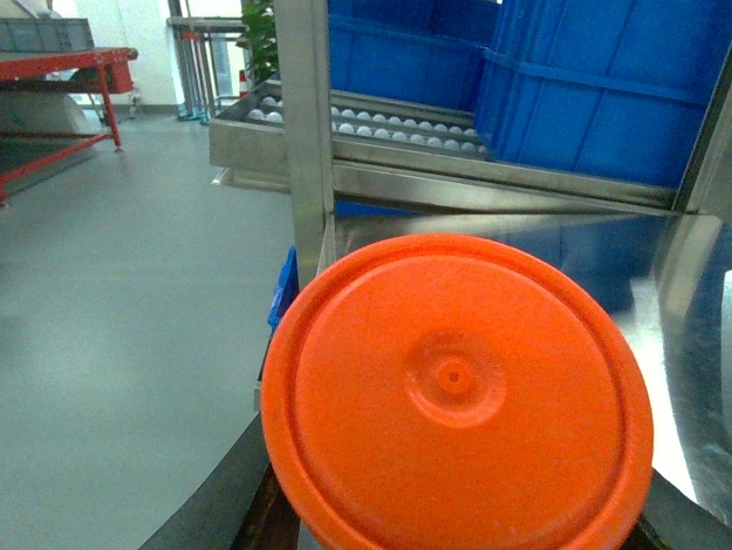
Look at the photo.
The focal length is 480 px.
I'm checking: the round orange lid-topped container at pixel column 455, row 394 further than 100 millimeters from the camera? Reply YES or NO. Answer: NO.
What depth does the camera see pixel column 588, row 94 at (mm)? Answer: Depth: 743 millimeters.
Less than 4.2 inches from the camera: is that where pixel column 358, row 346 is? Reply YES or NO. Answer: YES.
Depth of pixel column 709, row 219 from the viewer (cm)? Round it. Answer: 72 centimeters.
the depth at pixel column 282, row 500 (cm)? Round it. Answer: Close to 7 centimeters.
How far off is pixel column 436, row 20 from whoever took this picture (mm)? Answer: Depth: 1104 millimeters.
